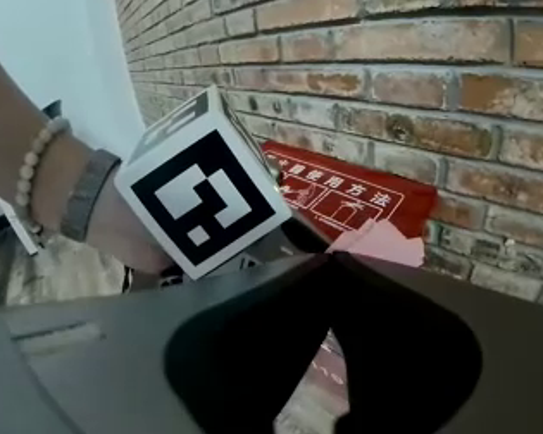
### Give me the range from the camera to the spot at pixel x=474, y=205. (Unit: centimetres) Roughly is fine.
29 centimetres

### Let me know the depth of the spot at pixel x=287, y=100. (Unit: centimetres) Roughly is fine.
47 centimetres

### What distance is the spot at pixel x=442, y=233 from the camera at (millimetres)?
365 millimetres

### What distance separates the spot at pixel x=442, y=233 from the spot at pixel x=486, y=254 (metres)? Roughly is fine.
0.08 metres

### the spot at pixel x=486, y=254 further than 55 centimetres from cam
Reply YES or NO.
NO

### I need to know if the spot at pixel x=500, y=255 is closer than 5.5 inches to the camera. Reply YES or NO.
NO

